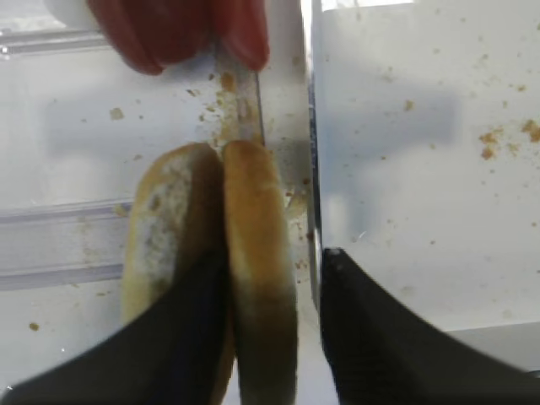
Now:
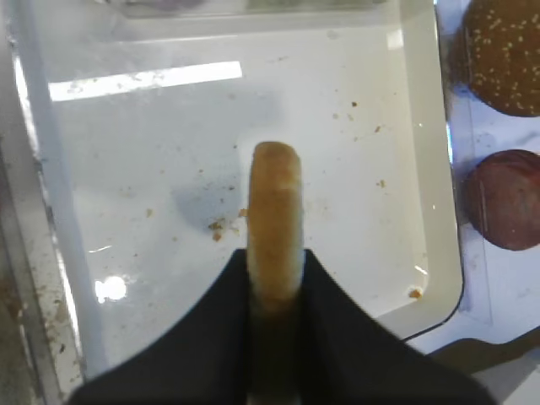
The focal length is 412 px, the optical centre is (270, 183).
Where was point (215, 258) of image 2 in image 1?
[477, 182]
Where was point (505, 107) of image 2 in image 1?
out of view
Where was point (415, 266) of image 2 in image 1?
out of view
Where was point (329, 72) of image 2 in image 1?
out of view
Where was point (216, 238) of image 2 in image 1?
[485, 155]
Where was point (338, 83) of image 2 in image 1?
out of view
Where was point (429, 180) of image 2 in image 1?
out of view
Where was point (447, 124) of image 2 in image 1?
out of view
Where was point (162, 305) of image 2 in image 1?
[400, 225]
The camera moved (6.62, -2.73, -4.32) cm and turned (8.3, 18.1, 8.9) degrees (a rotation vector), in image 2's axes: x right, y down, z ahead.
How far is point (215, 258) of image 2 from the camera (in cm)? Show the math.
In image 1: (477, 182)
Lens distortion: small
Corrected for the turn = (477, 182) rotated by (-8.3, -18.1, -8.9) degrees = (335, 220)
Disparity in x = 335 - 215 = 120 px
Pixels from centre = 335 - 270 = 65 px
Depth = (focal length * move right - pixels from centre * move ahead) / disparity = (412 * 6.62 - 65 * (-4.32)) / 120 = (2727.44 - (-280.8)) / 120 = 3008.24 / 120 = 25.1 cm
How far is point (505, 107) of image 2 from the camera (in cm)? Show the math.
In image 1: out of view, so can't triangulate
Depth by eye ~ 27.5 cm
